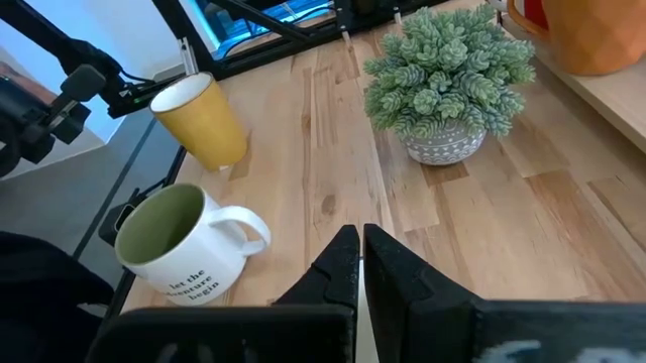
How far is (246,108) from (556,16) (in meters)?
0.471

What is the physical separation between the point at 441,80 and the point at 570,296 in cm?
19.2

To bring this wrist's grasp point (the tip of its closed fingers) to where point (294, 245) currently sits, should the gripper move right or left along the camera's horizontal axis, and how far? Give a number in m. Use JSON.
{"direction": "left", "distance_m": 0.047}

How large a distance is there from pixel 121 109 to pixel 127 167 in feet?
6.133

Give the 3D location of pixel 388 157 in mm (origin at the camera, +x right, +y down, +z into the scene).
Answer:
(72, -29, 392)

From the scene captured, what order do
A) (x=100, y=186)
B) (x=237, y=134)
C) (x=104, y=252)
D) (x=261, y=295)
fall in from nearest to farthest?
1. (x=261, y=295)
2. (x=237, y=134)
3. (x=104, y=252)
4. (x=100, y=186)

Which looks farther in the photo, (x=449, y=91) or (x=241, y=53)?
(x=241, y=53)

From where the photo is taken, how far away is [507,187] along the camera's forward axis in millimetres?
312

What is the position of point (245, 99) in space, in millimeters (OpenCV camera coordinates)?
(-158, -159, 626)

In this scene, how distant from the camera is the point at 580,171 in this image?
0.297 meters

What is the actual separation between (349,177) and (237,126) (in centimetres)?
20.4

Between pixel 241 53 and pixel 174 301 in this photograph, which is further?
pixel 241 53

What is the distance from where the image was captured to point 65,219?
7.069 feet

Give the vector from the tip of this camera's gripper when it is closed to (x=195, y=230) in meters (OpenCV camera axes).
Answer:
(-0.126, 0.023, 0.173)

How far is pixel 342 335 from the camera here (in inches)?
1.38

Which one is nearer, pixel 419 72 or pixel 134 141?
pixel 419 72

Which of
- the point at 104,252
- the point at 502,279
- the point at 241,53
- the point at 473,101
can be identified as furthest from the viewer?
the point at 104,252

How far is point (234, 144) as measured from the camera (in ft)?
1.570

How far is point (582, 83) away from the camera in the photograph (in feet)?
1.016

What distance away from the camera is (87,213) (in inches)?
83.25

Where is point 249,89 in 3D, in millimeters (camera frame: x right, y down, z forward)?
(-157, -186, 653)

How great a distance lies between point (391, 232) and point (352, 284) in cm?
26.4

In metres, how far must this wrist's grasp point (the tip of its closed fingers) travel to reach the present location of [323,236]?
0.240

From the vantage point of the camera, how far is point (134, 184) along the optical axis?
7.130ft

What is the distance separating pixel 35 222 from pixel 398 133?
2.901 meters

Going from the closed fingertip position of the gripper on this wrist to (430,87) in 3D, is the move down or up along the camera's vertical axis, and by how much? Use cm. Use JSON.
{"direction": "up", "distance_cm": 10.0}

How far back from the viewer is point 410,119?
29.5cm
